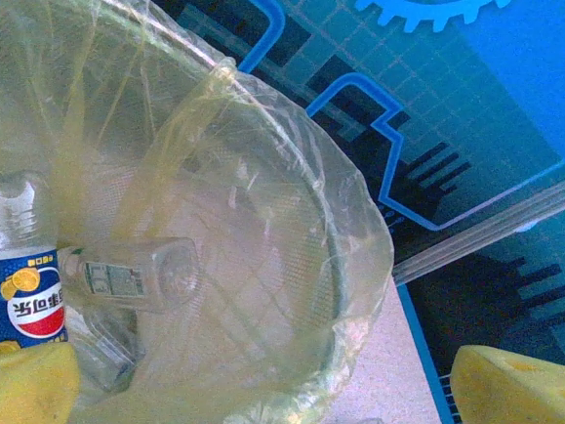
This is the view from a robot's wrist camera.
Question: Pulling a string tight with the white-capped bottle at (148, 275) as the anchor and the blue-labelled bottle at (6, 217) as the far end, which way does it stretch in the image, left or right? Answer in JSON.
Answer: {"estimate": "left"}

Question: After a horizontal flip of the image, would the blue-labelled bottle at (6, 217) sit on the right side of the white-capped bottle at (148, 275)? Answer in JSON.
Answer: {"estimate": "yes"}

